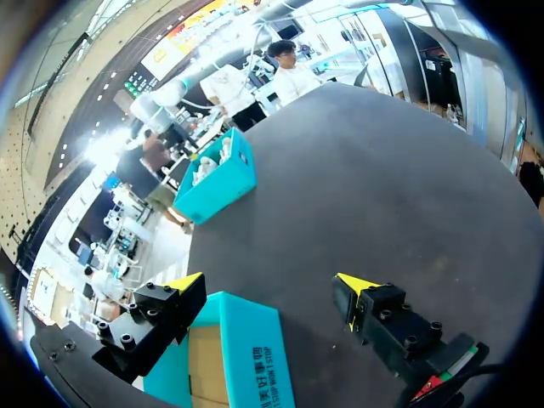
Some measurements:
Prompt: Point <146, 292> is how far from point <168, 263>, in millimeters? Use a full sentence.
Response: The direct distance between point <168, 263> and point <146, 292> works out to 2901 mm.

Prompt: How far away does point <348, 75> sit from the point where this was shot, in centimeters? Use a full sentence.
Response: Looking through the camera, point <348, 75> is about 284.5 cm away.

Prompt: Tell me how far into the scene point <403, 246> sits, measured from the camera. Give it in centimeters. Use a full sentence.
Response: The range from the camera to point <403, 246> is 24.0 cm.

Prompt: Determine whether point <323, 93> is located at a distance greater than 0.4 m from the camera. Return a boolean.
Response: true

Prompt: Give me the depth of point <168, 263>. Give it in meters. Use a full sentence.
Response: The estimated depth of point <168, 263> from the camera is 2.391 m.

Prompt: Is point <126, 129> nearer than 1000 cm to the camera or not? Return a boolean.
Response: true

